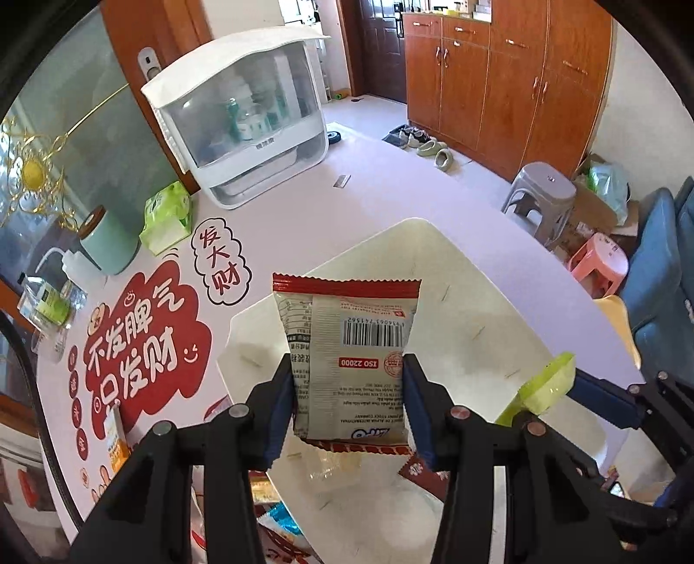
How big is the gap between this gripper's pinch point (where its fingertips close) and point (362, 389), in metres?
0.028

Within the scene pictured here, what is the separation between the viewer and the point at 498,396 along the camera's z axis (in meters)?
0.233

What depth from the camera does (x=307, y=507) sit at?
0.531ft

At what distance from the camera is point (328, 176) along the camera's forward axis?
1.497ft

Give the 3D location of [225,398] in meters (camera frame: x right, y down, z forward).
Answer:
(-0.141, 0.124, 0.276)

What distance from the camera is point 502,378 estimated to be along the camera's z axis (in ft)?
0.779

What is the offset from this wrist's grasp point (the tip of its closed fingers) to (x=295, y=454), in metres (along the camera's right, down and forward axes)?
(-0.047, 0.117, 0.086)

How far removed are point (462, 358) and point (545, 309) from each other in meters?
0.142

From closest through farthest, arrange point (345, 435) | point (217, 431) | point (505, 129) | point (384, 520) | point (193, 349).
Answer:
point (217, 431) → point (345, 435) → point (384, 520) → point (193, 349) → point (505, 129)

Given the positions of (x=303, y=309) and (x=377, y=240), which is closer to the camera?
(x=303, y=309)

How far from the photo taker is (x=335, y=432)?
0.100 m

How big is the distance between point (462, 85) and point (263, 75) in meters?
1.594

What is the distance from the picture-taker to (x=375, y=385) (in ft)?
0.344

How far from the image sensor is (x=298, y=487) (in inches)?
6.91

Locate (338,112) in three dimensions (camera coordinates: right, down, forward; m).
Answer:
(-0.070, -1.828, 2.239)

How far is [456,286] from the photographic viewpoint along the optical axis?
0.261 m

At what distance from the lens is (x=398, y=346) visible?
0.109 m

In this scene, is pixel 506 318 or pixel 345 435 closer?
pixel 345 435

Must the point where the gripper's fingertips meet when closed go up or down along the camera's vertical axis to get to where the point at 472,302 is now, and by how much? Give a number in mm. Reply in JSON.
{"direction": "up", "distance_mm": 27}

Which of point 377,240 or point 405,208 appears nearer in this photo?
point 377,240

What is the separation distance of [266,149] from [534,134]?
1.525m

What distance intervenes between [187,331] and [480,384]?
38.1cm

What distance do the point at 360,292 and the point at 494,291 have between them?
0.521ft

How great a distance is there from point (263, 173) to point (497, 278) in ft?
1.370

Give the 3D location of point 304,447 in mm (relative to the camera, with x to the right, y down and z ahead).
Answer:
(-38, 145, 219)

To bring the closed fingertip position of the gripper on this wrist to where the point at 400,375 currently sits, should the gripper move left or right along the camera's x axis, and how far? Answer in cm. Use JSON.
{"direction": "right", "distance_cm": 2.4}

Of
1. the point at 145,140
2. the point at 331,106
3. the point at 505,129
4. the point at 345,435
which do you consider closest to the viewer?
the point at 345,435
